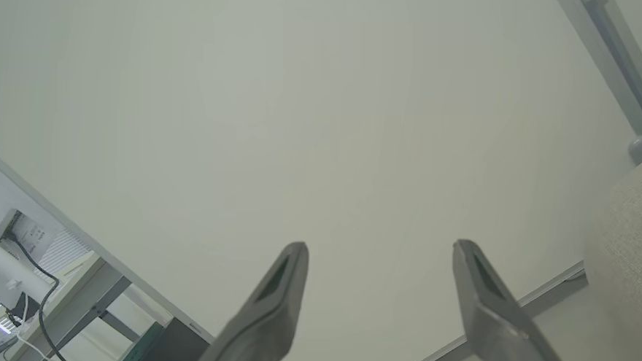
i need the depth for the point at (7, 57)
A rough figure will do.
0.70 m
does the point at (265, 313) exceed 0.14 m in distance from the camera
Return a boolean.
false
What is the distance between the camera and the point at (148, 152)? A rough figure will do.
0.72 m
How far into the scene is the point at (9, 23), counting from the camera? A rough figure will do.
0.68 m
distance camera the point at (208, 104)
A rough figure will do.
0.68 m
Does the point at (300, 76) fall at a range of less than 0.3 m from the camera? Return a boolean.
false
